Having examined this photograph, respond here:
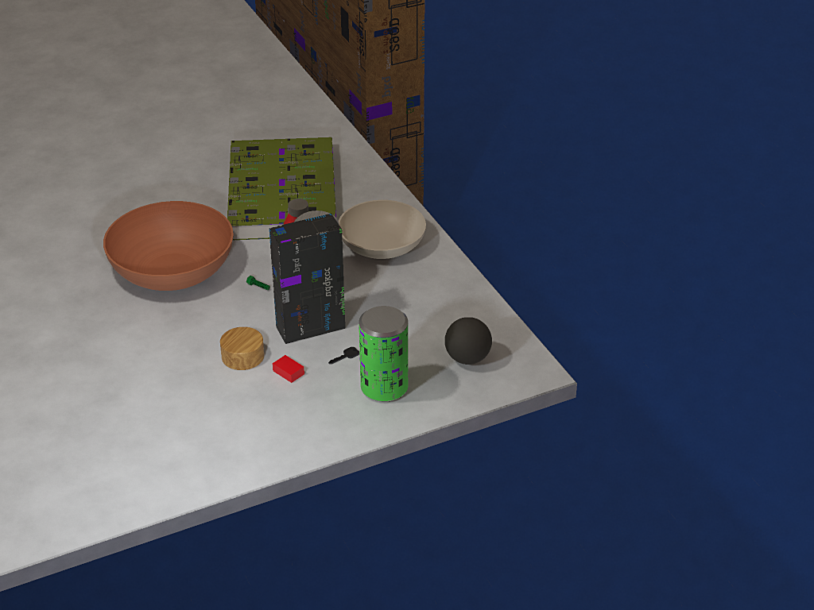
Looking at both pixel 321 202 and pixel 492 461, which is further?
pixel 492 461

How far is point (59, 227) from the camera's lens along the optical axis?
7.777 feet

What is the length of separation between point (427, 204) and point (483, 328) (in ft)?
6.682

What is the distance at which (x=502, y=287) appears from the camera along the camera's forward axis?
3793 mm

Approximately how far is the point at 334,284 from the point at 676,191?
2213mm

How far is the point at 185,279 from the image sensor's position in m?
2.181

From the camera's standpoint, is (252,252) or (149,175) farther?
(149,175)

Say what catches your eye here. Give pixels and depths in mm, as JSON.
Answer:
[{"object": "bowl", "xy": [168, 245], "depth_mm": 2319}, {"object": "bolt", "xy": [257, 283], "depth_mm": 2241}]

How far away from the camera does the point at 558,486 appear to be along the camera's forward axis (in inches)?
127.44

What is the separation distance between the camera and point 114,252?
7.412 ft

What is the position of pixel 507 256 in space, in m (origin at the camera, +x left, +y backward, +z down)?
(-0.263, -3.897, -0.126)

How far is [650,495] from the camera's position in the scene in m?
3.216

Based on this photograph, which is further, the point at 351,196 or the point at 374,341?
the point at 351,196

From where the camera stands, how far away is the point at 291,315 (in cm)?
211.4

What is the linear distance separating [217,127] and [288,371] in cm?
69.0

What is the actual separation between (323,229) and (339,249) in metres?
0.040

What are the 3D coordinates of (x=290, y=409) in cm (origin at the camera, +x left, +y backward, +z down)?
(15.9, -203.2, 14.2)

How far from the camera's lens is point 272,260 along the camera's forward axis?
209.1cm
